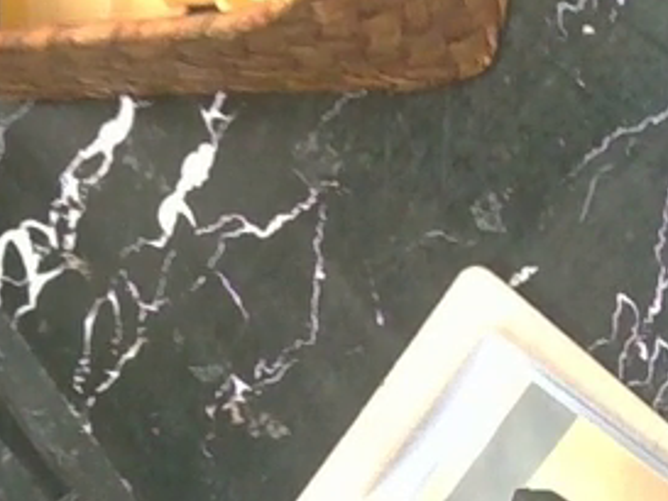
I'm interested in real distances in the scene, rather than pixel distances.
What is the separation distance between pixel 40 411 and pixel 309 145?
5.28 inches

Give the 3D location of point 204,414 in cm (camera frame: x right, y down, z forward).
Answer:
(-3.8, 4.8, 30.4)

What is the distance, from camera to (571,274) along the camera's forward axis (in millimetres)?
244

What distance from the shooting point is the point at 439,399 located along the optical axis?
25.0 centimetres

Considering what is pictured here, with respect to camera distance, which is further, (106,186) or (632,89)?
(106,186)

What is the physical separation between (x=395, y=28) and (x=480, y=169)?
0.159ft

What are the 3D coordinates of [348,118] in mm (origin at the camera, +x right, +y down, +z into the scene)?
(4, -33, 277)

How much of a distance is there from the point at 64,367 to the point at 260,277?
0.084 m

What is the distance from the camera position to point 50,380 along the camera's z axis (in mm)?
340

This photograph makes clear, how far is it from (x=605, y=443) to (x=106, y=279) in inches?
6.46

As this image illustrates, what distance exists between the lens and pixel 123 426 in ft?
1.054

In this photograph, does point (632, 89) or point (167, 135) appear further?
point (167, 135)

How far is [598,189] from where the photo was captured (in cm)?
24.1

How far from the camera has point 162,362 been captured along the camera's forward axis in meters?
0.313

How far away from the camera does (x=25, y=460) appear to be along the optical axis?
348 mm

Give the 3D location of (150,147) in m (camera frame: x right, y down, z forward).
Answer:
(-0.054, -0.029, 0.315)

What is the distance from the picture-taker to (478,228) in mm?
257

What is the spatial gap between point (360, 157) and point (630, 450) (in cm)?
10.0

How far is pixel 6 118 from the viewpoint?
0.351m

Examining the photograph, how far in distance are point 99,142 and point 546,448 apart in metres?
0.169
